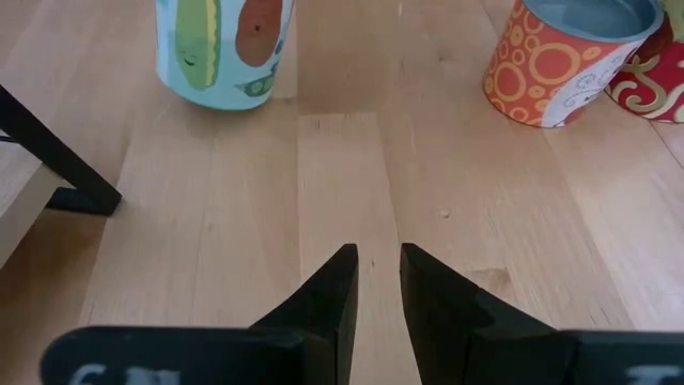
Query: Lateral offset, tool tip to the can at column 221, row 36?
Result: About 6.5 centimetres left.
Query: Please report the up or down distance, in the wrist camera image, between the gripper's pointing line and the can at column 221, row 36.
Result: It's 7.0 centimetres up.
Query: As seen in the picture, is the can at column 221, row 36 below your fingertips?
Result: No.
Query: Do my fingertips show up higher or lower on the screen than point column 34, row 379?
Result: The fingertips are higher in the image.
